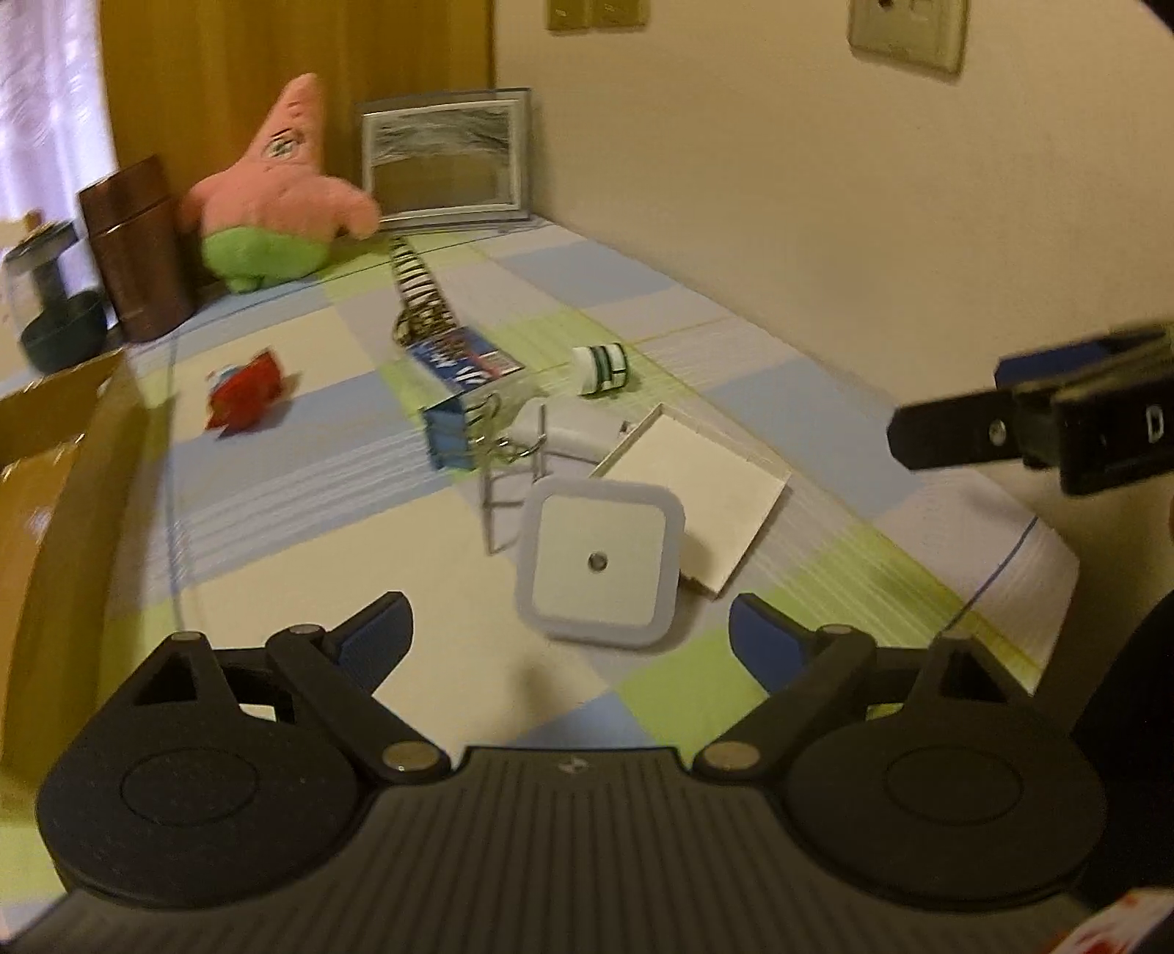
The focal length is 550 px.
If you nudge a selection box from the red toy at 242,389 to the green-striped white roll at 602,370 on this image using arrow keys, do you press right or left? right
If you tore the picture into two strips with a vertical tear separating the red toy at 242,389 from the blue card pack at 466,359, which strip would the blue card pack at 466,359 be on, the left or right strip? right
